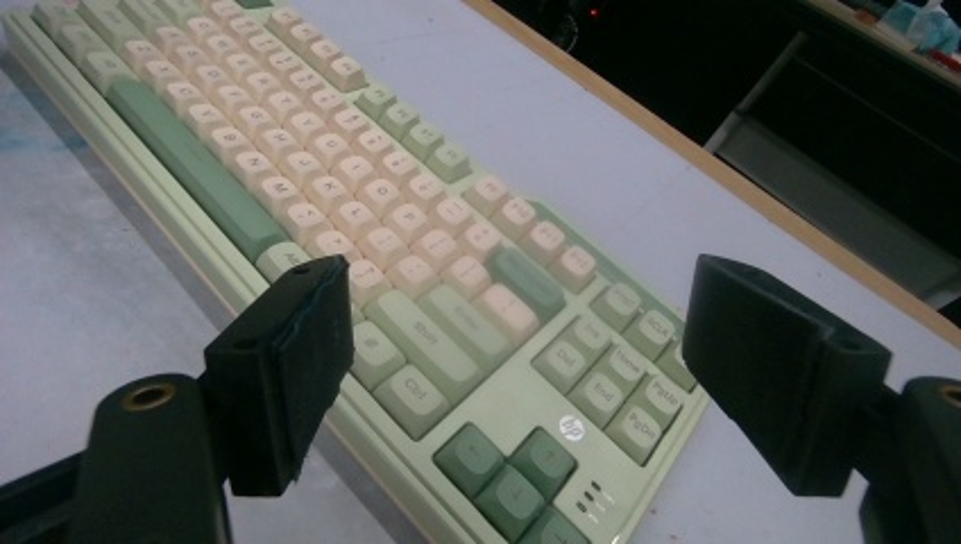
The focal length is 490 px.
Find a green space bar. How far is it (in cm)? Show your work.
Location: (245, 221)
Edge pixels: (180, 180), (210, 153)
Size in pixels = √((210 − 180)² + (180 − 153)²) = 40 px
Physical size ≈ 1.7 cm
Distance from the camera = focal length × physical size / size in pixels = 490 × 1.7 / 40 = 20.8 cm
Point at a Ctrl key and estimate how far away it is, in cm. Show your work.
Location: (409, 395)
Edge pixels: (390, 379), (433, 422)
Size in pixels = √((433 − 390)² + (422 − 379)²) = 61 px
Physical size ≈ 2.1 cm
Distance from the camera = focal length × physical size / size in pixels = 490 × 2.1 / 61 = 16.9 cm
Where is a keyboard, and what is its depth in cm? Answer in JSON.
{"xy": [515, 413], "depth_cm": 18.4}
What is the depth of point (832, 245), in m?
0.447
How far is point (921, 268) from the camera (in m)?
1.380
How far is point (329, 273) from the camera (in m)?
0.092
